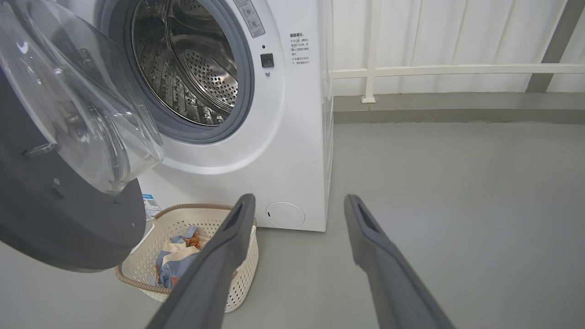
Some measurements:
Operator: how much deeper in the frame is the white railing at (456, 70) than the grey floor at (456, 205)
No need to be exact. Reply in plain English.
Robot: by 38 cm
